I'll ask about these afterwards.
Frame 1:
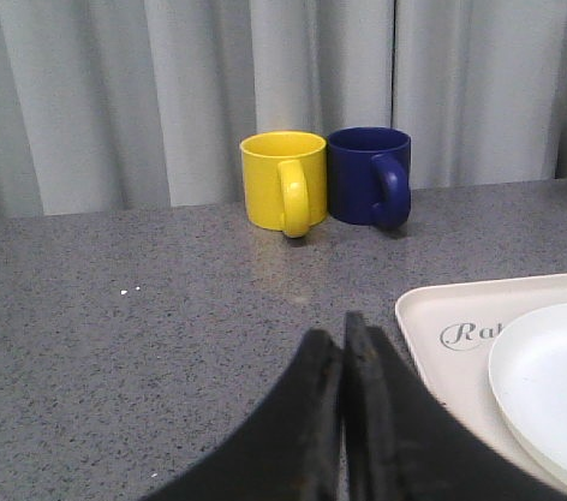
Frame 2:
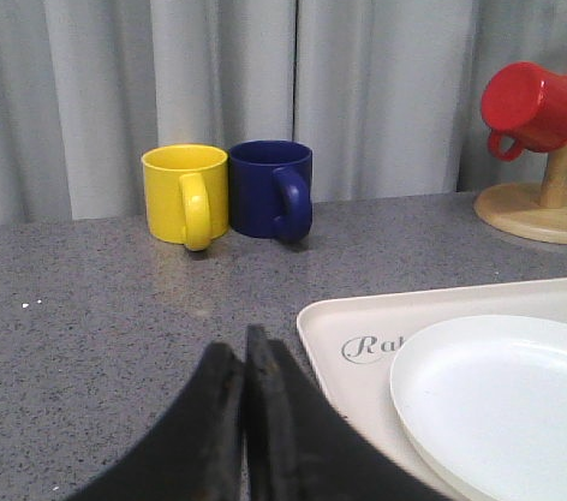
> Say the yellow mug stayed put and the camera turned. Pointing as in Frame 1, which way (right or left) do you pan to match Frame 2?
Right.
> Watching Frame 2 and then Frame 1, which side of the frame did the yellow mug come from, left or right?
Left.
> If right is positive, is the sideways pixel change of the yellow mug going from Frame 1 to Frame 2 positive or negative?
Negative.
